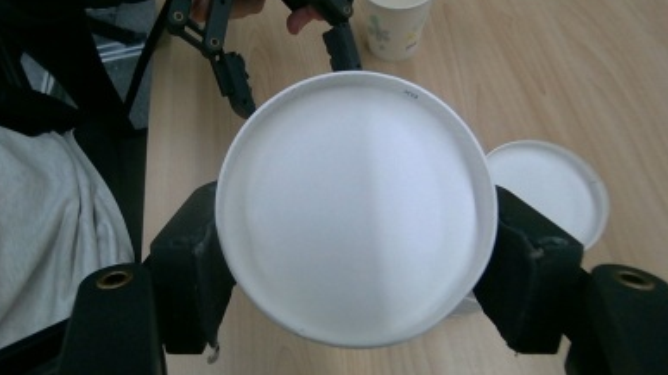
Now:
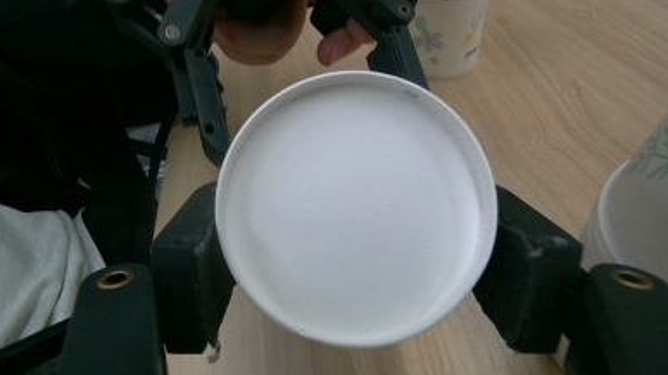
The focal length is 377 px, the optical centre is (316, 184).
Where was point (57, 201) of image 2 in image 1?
[49, 120]
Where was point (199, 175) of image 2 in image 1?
[183, 117]
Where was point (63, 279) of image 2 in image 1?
[79, 197]
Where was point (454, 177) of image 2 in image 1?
moved
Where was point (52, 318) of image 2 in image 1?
[78, 227]
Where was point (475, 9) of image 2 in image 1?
[417, 18]
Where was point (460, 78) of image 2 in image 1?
[400, 62]
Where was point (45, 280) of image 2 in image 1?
[67, 199]
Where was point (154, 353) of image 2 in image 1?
on the gripper
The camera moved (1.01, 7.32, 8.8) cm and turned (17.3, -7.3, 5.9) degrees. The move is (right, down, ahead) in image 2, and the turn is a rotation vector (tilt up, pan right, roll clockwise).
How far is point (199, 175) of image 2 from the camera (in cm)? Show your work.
In image 1: (183, 117)
Lens distortion: small
Without the rotation = (183, 117) rotated by (-17.3, 7.3, -5.9) degrees = (235, 243)
Parallax in y = 243 - 175 = 68 px
Pixels from centre = 243 - 184 = 59 px
Depth = (focal length × move down - pixels from centre × move ahead) / parallax = (377 × 7.32 - 59 × 8.8) / 68 = (2759.64 - 519.2) / 68 = 2240.44 / 68 = 32.9 cm
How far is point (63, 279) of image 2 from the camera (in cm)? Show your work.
In image 1: (79, 197)
Lens distortion: small
Without the rotation = (79, 197) rotated by (-17.3, 7.3, -5.9) degrees = (137, 333)
Parallax in x = 137 - 63 = 74 px
Pixels from centre = 137 - 316 = -179 px
Depth = (focal length × move right - pixels from centre × move ahead) / parallax = (377 × 1.01 - (-179) × 8.8) / 74 = (380.77 - (-1575.2)) / 74 = 1955.97 / 74 = 26.4 cm
